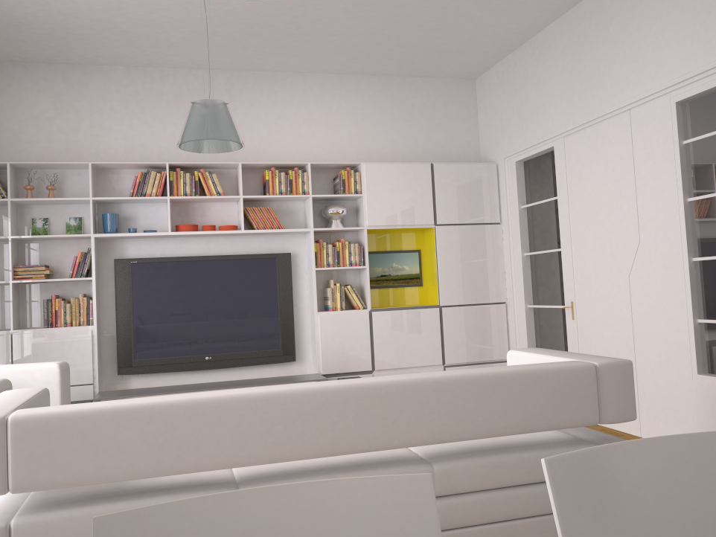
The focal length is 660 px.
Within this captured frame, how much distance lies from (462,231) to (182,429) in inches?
192

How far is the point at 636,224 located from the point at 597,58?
55.6 inches

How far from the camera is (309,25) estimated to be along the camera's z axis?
5.62 metres

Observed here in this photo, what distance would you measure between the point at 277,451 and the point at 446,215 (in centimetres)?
467

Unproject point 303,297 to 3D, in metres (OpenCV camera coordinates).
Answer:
(-0.55, 0.29, 6.63)

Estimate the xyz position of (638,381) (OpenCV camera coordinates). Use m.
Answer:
(2.10, 0.85, 4.99)

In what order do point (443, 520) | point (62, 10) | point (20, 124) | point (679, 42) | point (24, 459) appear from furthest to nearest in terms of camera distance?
point (20, 124)
point (62, 10)
point (679, 42)
point (443, 520)
point (24, 459)

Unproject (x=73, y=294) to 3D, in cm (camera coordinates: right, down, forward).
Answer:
(-262, 24, 606)

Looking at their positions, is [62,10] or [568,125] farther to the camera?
[568,125]

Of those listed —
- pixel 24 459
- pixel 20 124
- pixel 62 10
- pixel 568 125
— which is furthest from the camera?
pixel 20 124

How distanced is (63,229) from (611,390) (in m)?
5.08

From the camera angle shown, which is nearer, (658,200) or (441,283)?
(658,200)

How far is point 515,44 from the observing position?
633cm

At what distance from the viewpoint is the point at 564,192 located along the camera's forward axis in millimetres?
5785

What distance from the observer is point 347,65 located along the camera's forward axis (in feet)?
21.9

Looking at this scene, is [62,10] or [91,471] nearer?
[91,471]

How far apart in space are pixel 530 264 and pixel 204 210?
3256 millimetres

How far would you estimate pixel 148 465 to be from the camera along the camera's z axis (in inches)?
90.2

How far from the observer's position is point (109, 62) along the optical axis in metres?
6.24

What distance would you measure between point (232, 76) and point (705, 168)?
4425 mm

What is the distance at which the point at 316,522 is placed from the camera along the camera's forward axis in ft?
3.14

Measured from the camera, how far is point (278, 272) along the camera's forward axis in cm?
650

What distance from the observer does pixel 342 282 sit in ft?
22.1
